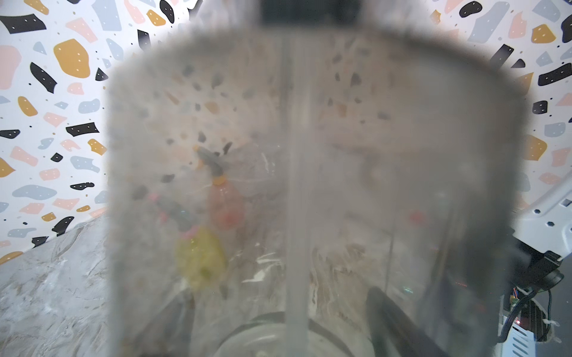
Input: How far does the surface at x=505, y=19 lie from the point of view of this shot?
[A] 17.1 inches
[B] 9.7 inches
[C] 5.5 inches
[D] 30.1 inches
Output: A
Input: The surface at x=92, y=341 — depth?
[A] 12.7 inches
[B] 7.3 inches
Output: A
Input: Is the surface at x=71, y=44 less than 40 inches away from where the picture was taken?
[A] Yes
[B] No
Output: A
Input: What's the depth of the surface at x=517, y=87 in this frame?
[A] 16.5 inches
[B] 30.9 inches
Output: A
